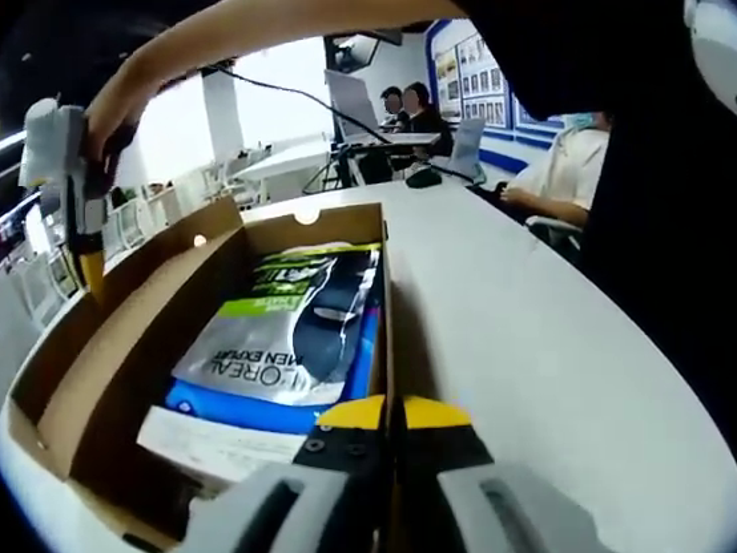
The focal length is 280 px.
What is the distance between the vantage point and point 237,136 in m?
3.598

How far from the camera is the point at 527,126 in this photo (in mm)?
1595

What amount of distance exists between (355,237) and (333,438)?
0.223 m

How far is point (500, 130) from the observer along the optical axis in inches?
79.07

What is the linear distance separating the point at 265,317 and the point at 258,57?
14.909 feet

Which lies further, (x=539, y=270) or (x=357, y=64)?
(x=357, y=64)

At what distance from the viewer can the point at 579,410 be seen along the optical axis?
5.38 inches

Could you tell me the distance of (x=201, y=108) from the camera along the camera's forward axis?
3231mm

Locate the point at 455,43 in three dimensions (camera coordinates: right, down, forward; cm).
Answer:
(102.8, -291.8, 247.3)

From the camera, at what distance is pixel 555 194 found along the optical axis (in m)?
0.875

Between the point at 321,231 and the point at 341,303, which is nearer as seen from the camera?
the point at 341,303

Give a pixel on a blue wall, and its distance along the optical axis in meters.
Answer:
(506, 124), 1.903 meters

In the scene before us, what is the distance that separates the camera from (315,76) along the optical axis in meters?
3.212

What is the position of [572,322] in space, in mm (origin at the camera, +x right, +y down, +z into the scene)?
(187, 43, 207)

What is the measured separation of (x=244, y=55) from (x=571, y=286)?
15.504ft

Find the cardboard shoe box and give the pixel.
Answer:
(101, 352)

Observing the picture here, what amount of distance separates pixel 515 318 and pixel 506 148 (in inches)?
90.77

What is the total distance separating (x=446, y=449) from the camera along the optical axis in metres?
0.071

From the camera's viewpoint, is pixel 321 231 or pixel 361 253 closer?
pixel 361 253
